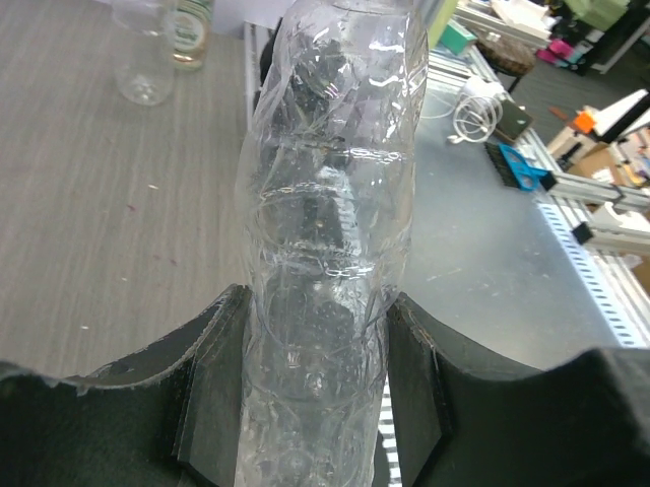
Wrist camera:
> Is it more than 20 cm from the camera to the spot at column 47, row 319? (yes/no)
Yes.
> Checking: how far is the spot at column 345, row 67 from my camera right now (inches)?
Somewhere near 3.5 in.
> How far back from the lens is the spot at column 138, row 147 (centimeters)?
Approximately 42.6 cm.
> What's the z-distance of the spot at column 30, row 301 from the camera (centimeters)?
Its depth is about 29.7 cm.
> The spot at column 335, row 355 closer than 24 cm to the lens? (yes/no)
Yes.
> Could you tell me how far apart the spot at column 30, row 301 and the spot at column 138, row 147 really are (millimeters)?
Roughly 198 mm.
